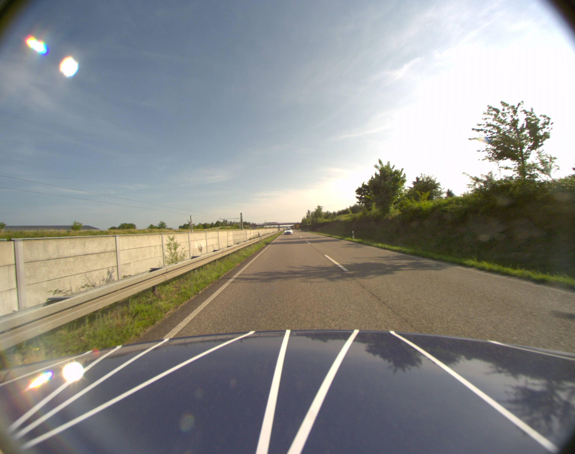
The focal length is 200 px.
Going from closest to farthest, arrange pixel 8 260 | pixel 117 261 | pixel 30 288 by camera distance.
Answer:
pixel 8 260, pixel 30 288, pixel 117 261

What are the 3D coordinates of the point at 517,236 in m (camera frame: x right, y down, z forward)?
(10.05, 0.33, 8.85)

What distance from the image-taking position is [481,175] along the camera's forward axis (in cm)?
1094

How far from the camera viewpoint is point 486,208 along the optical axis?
1057cm

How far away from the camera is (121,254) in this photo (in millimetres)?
14125

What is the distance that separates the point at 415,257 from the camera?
9397 millimetres

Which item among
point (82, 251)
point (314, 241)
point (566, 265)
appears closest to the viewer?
point (566, 265)

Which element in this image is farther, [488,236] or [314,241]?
[314,241]

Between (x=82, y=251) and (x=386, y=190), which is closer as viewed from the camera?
(x=82, y=251)

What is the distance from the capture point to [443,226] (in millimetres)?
13898

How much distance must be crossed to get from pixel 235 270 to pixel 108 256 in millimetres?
10657

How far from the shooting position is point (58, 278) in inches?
402

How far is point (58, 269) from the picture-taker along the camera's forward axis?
10.3m

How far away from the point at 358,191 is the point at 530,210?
74.8ft

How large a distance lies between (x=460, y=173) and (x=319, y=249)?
9749 mm

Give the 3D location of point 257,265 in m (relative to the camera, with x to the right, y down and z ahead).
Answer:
(-1.39, 1.65, 9.16)

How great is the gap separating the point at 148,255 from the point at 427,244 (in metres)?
21.0

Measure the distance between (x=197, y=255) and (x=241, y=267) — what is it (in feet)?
62.9

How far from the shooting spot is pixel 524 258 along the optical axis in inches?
303

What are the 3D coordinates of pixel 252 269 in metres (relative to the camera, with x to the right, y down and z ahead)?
(-1.48, 1.66, 8.26)

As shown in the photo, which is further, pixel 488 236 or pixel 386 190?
pixel 386 190

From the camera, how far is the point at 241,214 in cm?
5061

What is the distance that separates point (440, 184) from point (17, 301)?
157 feet
